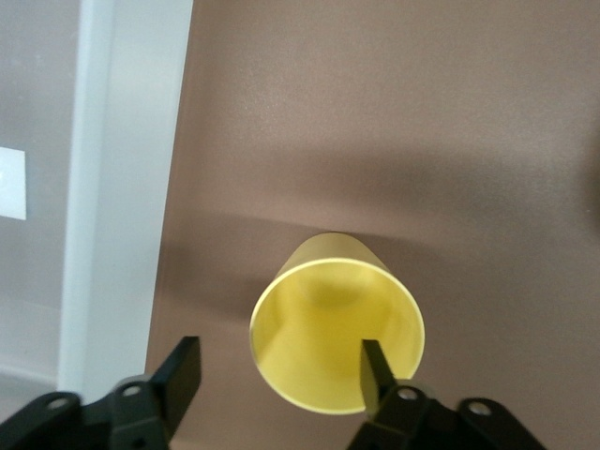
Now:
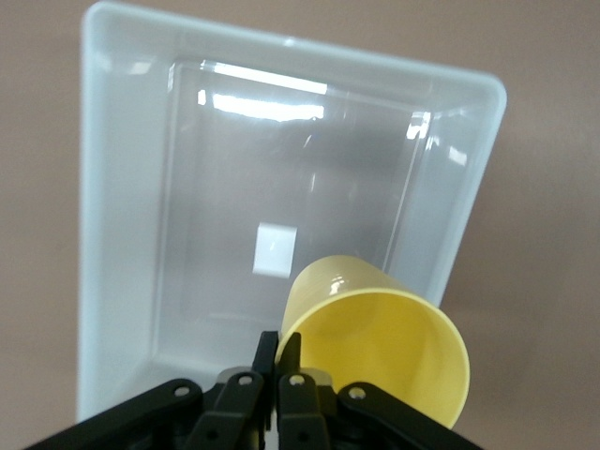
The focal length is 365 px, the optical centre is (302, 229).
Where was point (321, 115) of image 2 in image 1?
out of view
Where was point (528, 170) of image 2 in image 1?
[347, 62]
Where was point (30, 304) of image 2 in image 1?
out of view
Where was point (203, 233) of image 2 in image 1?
out of view
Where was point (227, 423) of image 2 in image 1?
on the gripper
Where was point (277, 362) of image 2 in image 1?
on the gripper
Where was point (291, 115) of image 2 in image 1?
out of view
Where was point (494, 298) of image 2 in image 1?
hidden
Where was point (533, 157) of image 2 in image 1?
[354, 43]
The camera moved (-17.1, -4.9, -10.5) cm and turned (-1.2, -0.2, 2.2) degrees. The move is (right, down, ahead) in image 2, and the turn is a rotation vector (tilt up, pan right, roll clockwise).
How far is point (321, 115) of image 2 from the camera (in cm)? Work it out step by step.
Match in image 1: out of view, so can't triangulate
Estimated depth ≈ 30.5 cm
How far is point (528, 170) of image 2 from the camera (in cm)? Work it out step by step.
Match in image 1: (347, 62)
Lens distortion: small
With the camera's turn undone = (347, 62) rotated by (1.2, 0.2, -2.2) degrees = (342, 51)
Disparity in x = 342 - 528 = -186 px
Pixels from centre = 342 - 302 = 40 px
Depth = (focal length · move right - pixels from centre · move ahead) / disparity = (365 · (-17.1) - 40 · (-10.5)) / (-186) = (-6241.5 - (-420)) / (-186) = -5821.5 / (-186) = 31.3 cm
